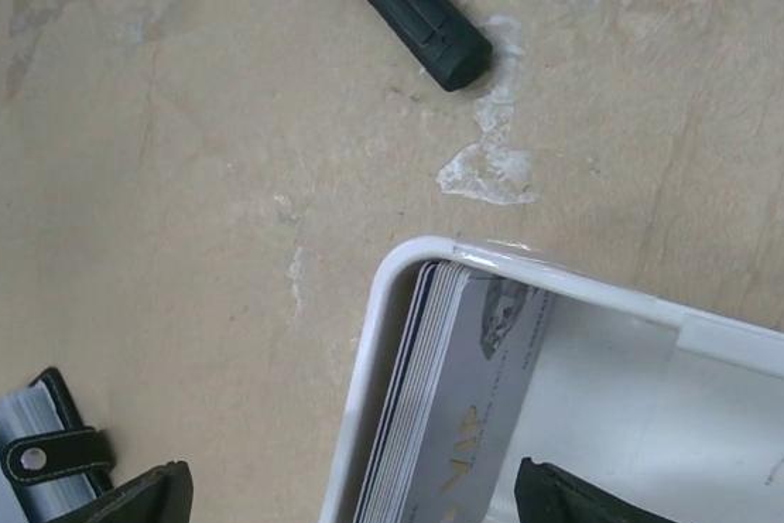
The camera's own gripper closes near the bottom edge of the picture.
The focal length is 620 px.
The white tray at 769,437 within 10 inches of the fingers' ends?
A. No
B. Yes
B
